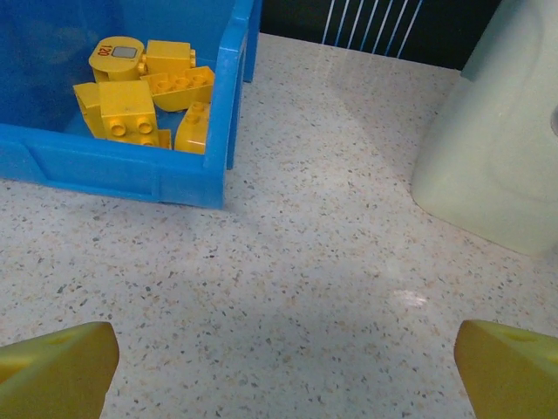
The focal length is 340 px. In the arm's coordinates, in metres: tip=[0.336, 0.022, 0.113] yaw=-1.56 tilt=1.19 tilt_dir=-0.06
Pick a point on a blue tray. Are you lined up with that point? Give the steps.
Blue tray: at (49, 37)
Going straight down, the gripper lands at: (250, 418)
Error right in the image ≈ -0.171 m
Error up in the image ≈ 0.233 m
Image right, in the arm's axes = (cos(yaw), sin(yaw)) = (cos(-1.56), sin(-1.56)) = (0.011, -1.000)
Image up, in the arm's axes = (-sin(yaw), cos(yaw)) = (1.000, 0.011)
Move = error right × image right + error up × image up = -0.171 × (0.011, -1.000) + 0.233 × (1.000, 0.011) = (0.231, 0.174) m
New position = tip + move = (0.336, 0.022) + (0.231, 0.174) = (0.567, 0.196) m
Distance to move = √(0.231² + 0.174²) = 0.289 m
Lined up (within 0.02 m)? 0.289 ≥ 0.02, so no
